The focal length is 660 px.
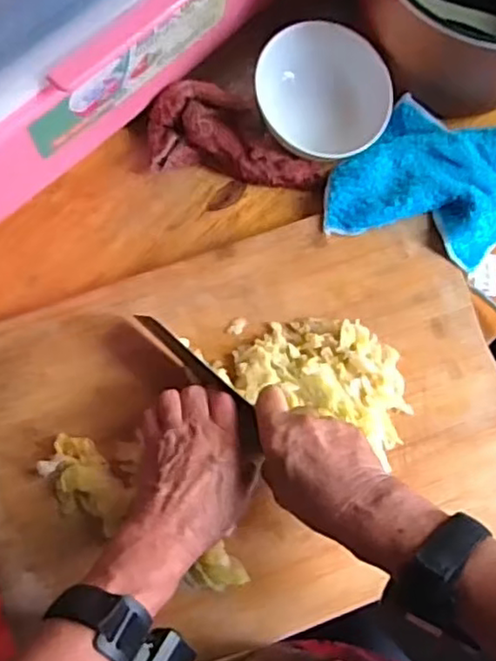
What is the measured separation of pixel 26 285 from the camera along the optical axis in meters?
0.583

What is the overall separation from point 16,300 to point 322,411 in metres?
0.278

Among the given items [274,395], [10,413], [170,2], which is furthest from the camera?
[10,413]

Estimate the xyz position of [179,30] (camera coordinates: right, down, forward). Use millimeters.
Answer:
(-50, -223, 521)

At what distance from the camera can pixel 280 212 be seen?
0.603m

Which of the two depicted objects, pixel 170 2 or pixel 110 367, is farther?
pixel 110 367

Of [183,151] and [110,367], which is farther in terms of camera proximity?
[183,151]

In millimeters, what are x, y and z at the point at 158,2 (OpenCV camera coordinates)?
(-51, -190, 406)

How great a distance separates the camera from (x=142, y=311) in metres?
0.553

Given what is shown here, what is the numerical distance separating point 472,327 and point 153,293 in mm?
274

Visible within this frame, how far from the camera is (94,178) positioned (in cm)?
60.3

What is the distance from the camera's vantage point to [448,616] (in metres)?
0.371

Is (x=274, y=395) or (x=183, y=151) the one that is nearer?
(x=274, y=395)

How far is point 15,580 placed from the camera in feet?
1.643

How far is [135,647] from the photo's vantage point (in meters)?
0.381

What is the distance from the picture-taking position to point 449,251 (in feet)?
1.882

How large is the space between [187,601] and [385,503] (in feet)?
0.614

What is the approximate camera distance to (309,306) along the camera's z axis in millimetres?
563

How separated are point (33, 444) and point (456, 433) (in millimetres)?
342

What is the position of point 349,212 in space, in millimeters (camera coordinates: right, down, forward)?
(88, -101, 577)

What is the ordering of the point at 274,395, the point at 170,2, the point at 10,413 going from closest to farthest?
the point at 170,2 < the point at 274,395 < the point at 10,413

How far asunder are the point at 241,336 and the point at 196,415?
100mm

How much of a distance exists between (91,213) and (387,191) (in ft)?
0.844
